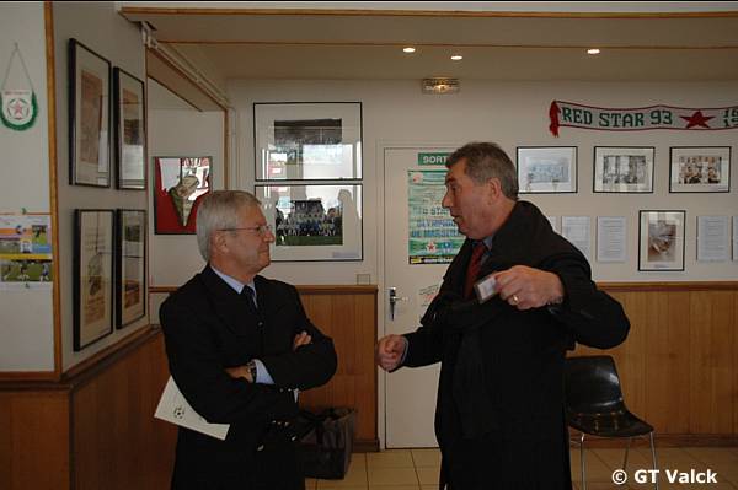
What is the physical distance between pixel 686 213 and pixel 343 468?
10.3 ft

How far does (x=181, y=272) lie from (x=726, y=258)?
13.5ft

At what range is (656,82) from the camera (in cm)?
494

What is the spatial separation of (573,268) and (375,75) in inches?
125

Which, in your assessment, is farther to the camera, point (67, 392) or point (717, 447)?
point (717, 447)

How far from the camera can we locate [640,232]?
4980 mm

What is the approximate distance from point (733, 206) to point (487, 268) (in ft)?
12.8

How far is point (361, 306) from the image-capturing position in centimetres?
479

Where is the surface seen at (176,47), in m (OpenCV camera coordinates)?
(-1.00, -1.03, 3.43)

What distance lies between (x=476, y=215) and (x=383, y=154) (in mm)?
2919

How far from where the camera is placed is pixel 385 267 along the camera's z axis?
495 centimetres

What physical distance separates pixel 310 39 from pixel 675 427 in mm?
3915

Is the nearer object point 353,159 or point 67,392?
point 67,392

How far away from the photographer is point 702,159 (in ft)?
16.4

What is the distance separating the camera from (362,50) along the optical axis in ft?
12.8

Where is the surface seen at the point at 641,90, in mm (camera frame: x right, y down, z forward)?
(2029, -1154, 4938)

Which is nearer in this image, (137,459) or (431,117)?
(137,459)

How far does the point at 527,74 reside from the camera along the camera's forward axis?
4.63 metres

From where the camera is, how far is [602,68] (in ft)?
14.5

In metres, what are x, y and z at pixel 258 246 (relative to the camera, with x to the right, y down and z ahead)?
(-0.35, 0.00, 2.10)

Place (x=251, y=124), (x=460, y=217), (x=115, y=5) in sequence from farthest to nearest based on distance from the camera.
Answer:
(x=251, y=124), (x=115, y=5), (x=460, y=217)

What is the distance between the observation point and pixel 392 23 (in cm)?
292

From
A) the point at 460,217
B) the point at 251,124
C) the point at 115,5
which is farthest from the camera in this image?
the point at 251,124
